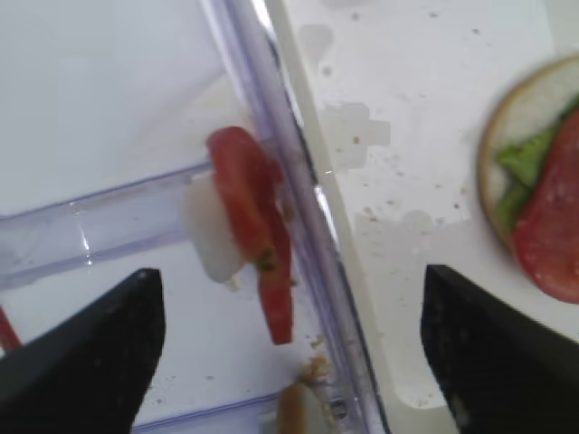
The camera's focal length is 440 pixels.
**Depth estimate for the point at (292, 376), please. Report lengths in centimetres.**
Estimated at 24.8 cm.

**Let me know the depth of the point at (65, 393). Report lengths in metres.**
I'd estimate 0.070 m.

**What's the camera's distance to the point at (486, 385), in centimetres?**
The depth is 8.5 cm.

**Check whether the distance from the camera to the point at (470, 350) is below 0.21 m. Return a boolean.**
True

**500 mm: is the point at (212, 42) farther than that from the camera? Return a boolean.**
False

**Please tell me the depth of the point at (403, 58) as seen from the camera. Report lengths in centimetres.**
I'd say 19.2 cm.

